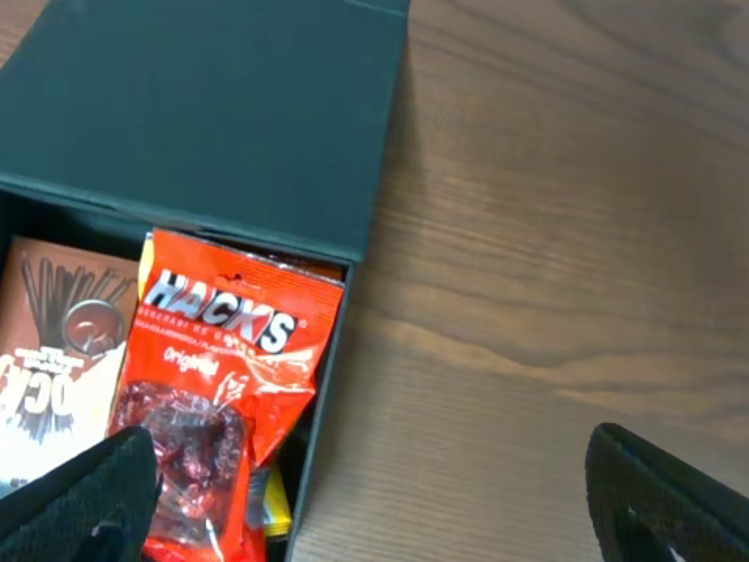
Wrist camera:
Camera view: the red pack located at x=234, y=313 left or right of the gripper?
left
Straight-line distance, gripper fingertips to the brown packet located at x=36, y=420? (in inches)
10.3
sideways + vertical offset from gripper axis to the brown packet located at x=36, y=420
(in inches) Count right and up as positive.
-7.1, -4.5
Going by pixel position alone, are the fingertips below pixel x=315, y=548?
no
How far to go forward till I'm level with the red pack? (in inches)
5.8
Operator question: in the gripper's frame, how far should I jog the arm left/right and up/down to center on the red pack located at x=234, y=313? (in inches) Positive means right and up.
-2.5, -1.9
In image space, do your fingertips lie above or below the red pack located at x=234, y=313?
below
